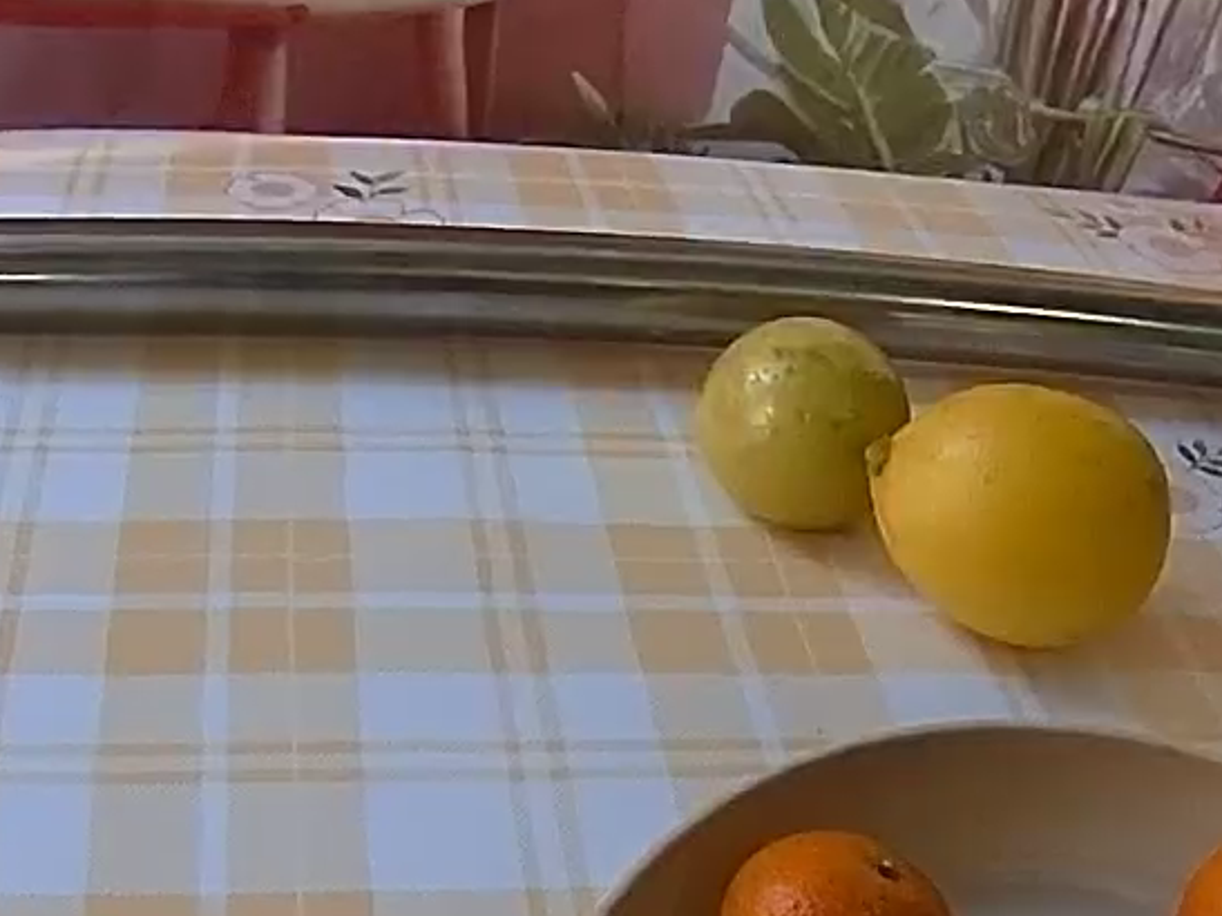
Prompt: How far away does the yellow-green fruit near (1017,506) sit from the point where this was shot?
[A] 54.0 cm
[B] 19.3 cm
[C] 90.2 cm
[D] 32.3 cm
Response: [D]

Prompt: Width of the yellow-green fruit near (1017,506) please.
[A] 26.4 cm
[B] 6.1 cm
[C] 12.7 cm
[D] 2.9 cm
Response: [B]

